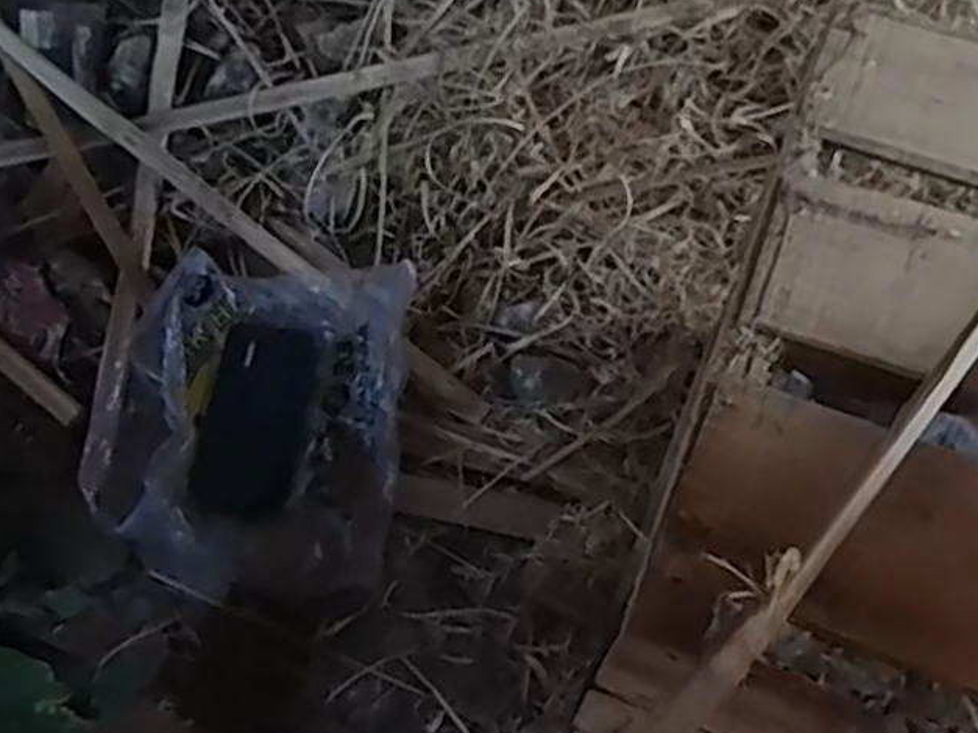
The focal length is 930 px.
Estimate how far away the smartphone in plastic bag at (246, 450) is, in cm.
76.7
